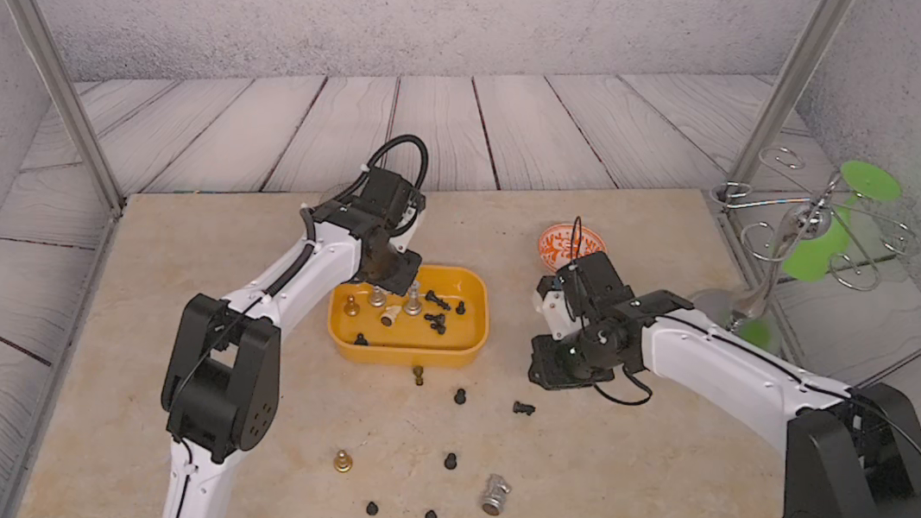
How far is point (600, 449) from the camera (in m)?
0.91
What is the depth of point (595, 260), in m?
0.74
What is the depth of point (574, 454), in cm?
91.5
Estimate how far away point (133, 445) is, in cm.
92.8
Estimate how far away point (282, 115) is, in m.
1.13
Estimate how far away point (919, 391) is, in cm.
83.9
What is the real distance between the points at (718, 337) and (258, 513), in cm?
61.0
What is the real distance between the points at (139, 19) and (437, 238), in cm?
60.5
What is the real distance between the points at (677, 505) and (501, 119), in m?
0.66
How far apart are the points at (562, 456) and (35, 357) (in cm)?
80.5
